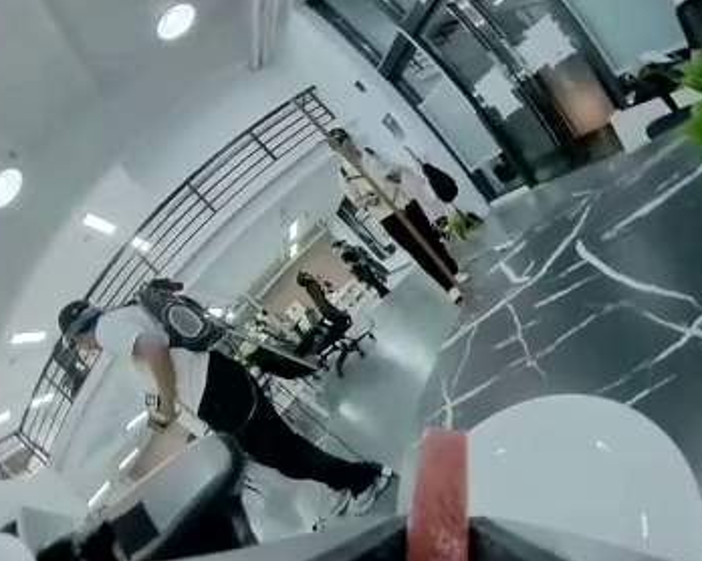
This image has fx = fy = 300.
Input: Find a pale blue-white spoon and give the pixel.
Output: I can't answer that: there isn't a pale blue-white spoon in the photo.
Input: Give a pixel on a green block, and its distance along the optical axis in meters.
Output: No green block in view, so I can't say.
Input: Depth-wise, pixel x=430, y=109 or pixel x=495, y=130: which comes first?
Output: Pixel x=495, y=130
